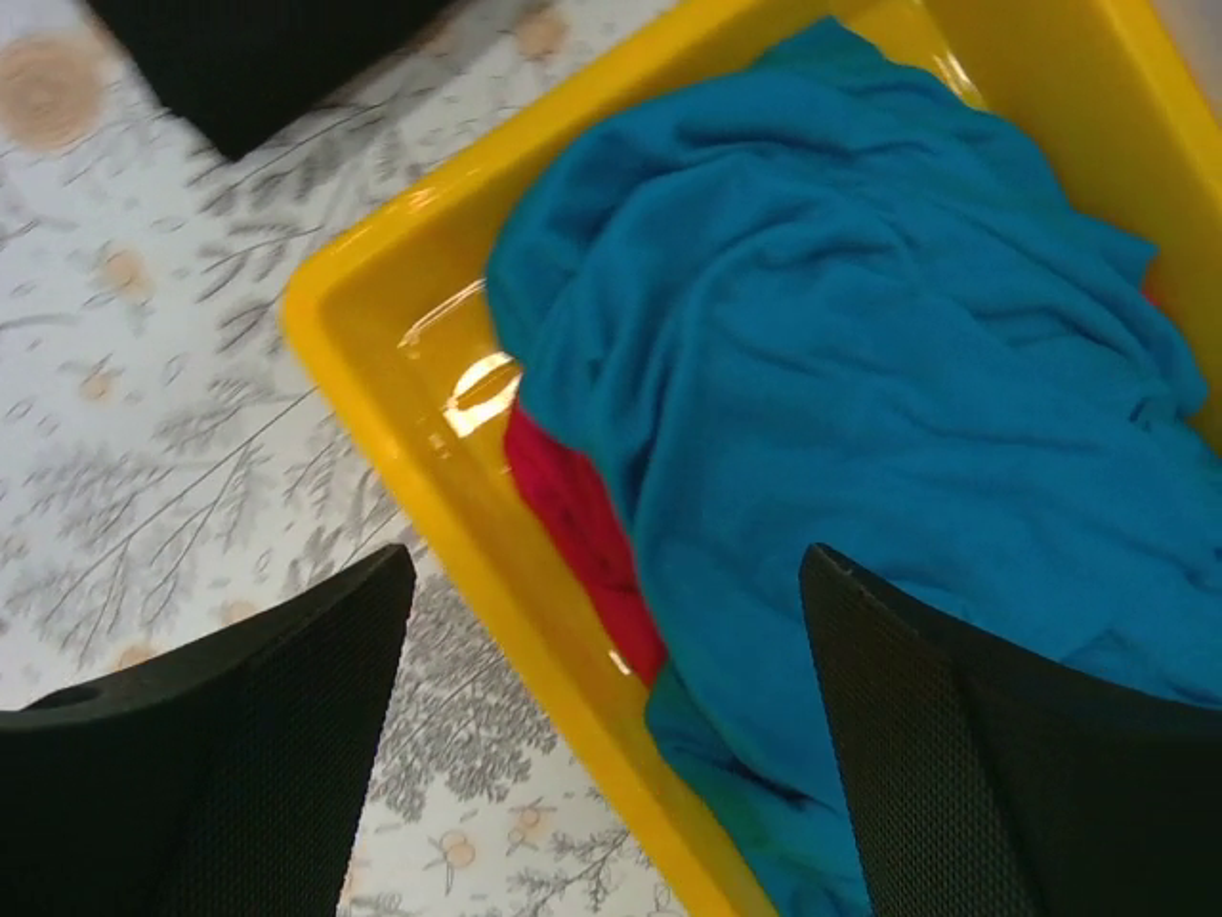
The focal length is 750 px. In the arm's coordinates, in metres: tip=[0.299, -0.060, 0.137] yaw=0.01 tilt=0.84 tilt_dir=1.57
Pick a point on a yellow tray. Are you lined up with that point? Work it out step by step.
Yellow tray: pixel (384, 314)
Where the gripper would land if lowered vertically: (606, 518)
Error right in the picture ≈ -0.070 m
Error up in the picture ≈ 0.065 m
Picture right, in the arm's axes = (cos(yaw), sin(yaw)) = (cos(0.01), sin(0.01)) = (1.000, 0.010)
Picture up, in the arm's axes = (-sin(yaw), cos(yaw)) = (-0.010, 1.000)
Move = error right * picture right + error up * picture up = -0.070 * (1.000, 0.010) + 0.065 * (-0.010, 1.000) = (-0.071, 0.064) m
Target = tip + move = (0.299, -0.060) + (-0.071, 0.064) = (0.228, 0.004) m
Distance to move = sqrt((-0.071)^2 + 0.064^2) = 0.096 m
Lined up (within 0.02 m)? 0.096 >= 0.02, so no
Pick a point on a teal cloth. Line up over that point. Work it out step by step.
Teal cloth: pixel (812, 304)
Where the gripper would land if lowered vertically: (606, 518)
Error right in the picture ≈ 0.059 m
Error up in the picture ≈ 0.063 m
Picture right, in the arm's axes = (cos(yaw), sin(yaw)) = (cos(0.01), sin(0.01)) = (1.000, 0.010)
Picture up, in the arm's axes = (-sin(yaw), cos(yaw)) = (-0.010, 1.000)
Move = error right * picture right + error up * picture up = 0.059 * (1.000, 0.010) + 0.063 * (-0.010, 1.000) = (0.058, 0.064) m
Target = tip + move = (0.299, -0.060) + (0.058, 0.064) = (0.357, 0.004) m
Distance to move = sqrt(0.058^2 + 0.064^2) = 0.086 m
Lined up before the move (within 0.02 m)? 0.086 >= 0.02, so no
